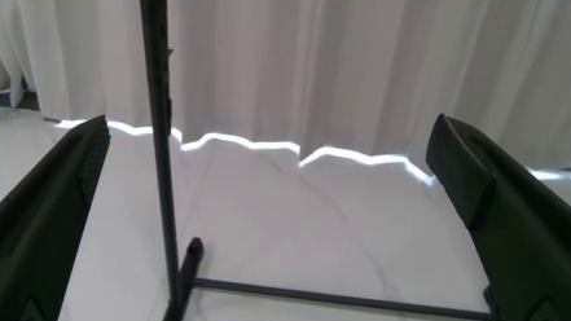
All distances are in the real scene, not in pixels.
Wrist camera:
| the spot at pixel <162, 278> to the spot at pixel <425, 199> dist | 0.84 m |
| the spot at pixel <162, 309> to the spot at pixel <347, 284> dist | 0.45 m |
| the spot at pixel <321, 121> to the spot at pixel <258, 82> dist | 0.26 m |
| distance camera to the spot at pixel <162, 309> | 0.92 m |
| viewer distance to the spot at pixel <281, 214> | 1.24 m |
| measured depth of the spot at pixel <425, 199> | 1.37 m |
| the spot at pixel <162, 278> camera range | 0.99 m |
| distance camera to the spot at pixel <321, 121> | 1.47 m |
